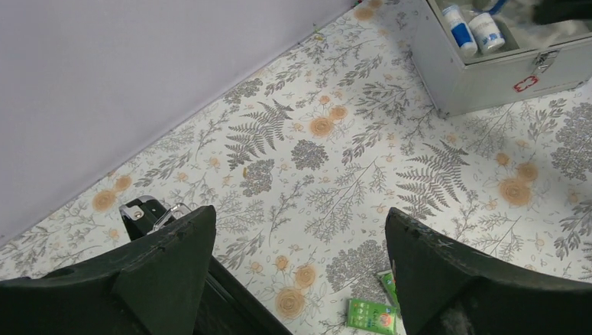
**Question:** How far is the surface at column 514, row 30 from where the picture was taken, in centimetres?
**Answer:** That's 50.1cm.

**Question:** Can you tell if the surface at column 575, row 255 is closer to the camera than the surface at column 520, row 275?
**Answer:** No

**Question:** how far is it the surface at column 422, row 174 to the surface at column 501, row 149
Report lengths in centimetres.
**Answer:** 13.4cm or so.

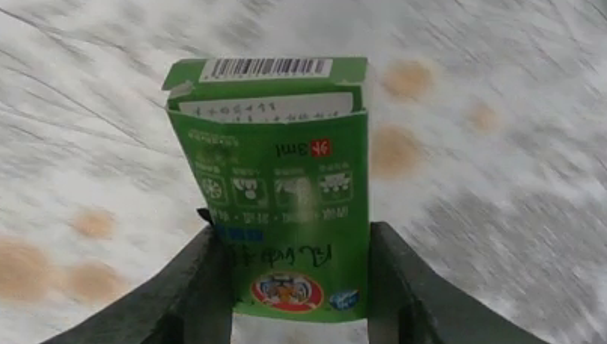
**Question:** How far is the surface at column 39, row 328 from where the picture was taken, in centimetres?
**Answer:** That's 36.1cm.

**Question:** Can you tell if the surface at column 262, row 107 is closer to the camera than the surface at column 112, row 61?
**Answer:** Yes

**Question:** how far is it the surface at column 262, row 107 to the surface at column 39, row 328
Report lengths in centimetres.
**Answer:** 30.2cm or so.

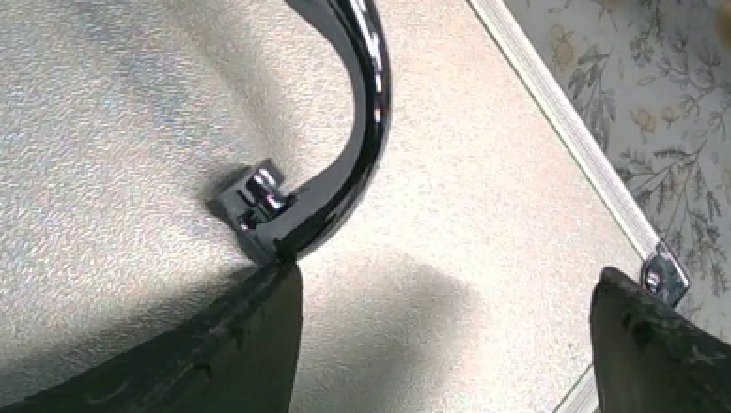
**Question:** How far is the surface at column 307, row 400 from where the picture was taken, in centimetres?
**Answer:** That's 16.3cm.

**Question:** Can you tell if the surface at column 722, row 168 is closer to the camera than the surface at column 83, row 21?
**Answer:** No

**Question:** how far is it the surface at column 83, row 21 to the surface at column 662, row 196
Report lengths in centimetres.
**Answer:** 34.6cm or so.

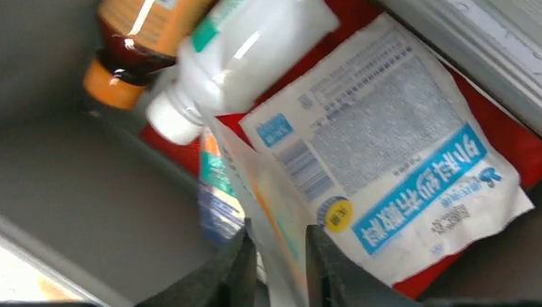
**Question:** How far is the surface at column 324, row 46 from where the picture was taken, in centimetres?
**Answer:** That's 19.4cm.

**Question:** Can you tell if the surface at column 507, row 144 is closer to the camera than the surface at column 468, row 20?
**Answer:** No

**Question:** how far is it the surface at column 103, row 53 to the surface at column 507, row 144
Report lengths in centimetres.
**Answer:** 20.8cm or so.

